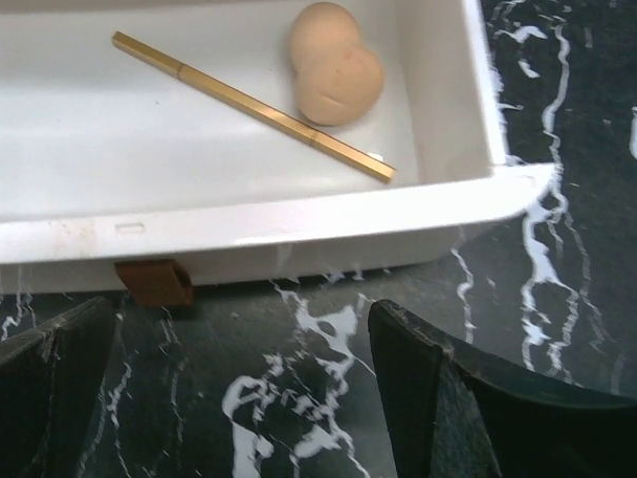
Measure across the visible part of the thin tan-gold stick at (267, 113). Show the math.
Real span: about 16.2 cm
Edge pixels: (113, 37), (392, 176)
Span in the image = sqrt((392 - 113)^2 + (176 - 37)^2) = 312 px
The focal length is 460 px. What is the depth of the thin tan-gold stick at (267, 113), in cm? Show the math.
Distance from the camera = focal length * real span / span in the image = 460 * 16.2 / 312 = 23.9 cm
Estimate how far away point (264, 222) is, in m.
0.14
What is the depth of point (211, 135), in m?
0.23
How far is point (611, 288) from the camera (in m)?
0.21
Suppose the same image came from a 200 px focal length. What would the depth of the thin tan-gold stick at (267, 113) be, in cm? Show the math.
Distance from the camera = focal length * real span / span in the image = 200 * 16.2 / 312 = 10.4 cm
